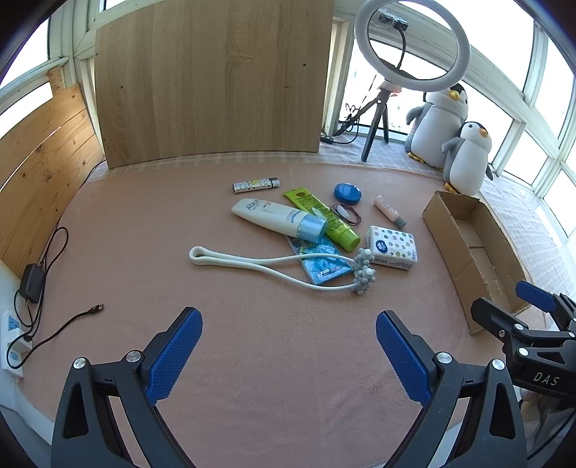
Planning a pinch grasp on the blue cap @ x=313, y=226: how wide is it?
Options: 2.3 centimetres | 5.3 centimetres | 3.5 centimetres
3.5 centimetres
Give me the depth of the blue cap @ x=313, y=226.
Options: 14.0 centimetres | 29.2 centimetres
29.2 centimetres
